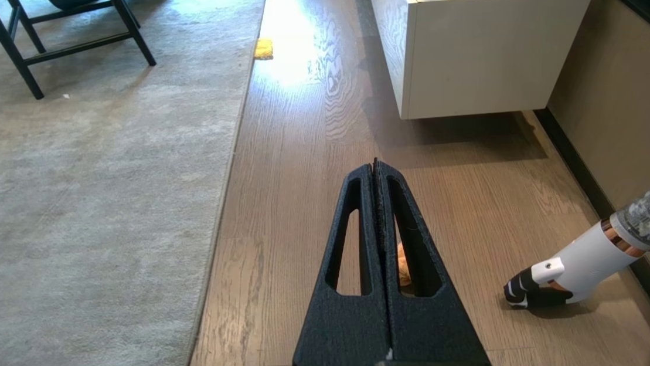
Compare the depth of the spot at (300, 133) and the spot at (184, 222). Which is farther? the spot at (300, 133)
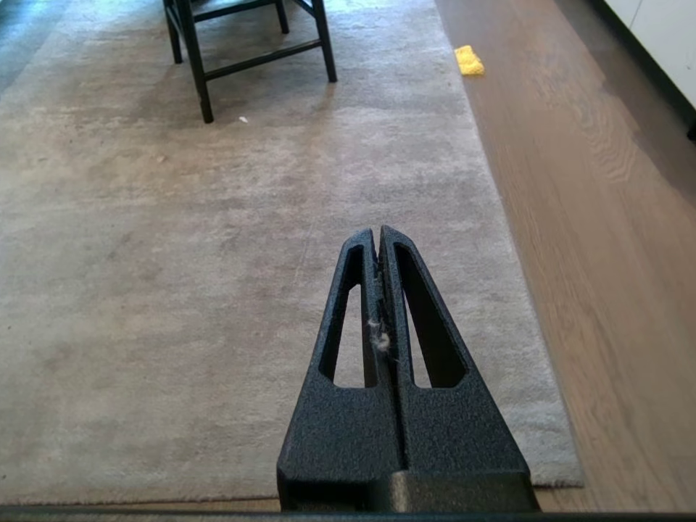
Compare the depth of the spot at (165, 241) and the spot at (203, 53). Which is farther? the spot at (203, 53)
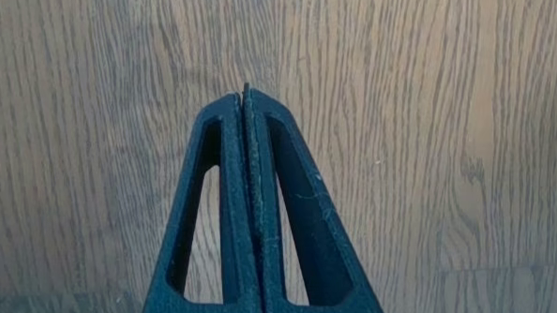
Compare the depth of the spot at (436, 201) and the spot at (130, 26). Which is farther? the spot at (436, 201)
